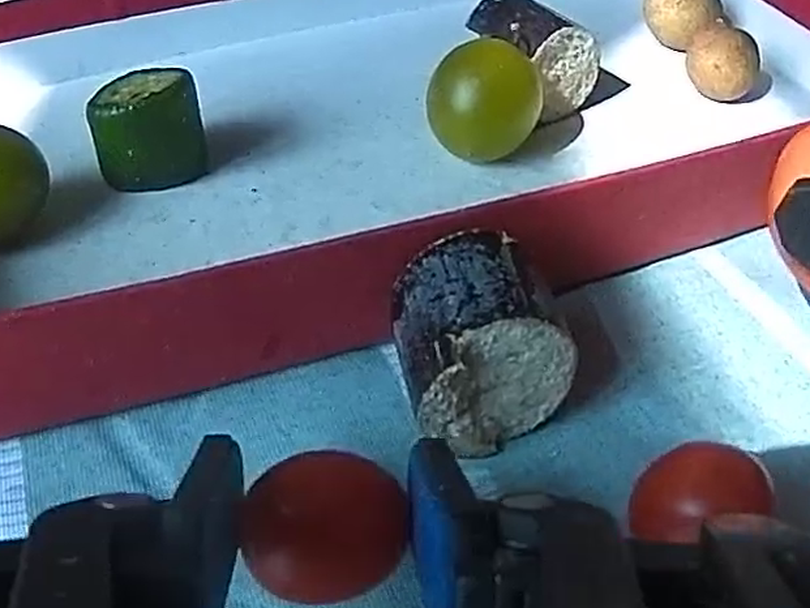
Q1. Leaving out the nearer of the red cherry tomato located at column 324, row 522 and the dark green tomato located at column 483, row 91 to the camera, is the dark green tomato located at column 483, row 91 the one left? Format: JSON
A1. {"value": "yes"}

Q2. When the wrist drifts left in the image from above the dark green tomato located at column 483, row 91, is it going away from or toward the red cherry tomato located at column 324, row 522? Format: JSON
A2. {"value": "toward"}

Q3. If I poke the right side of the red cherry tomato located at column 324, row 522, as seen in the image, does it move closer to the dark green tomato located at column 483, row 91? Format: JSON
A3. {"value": "no"}

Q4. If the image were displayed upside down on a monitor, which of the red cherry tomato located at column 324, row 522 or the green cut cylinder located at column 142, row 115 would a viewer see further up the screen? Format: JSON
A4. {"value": "the red cherry tomato"}

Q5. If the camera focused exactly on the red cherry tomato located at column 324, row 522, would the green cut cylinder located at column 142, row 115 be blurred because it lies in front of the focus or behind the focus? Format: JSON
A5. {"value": "behind the focus"}

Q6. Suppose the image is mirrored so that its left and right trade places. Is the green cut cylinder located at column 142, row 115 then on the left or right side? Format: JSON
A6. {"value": "right"}

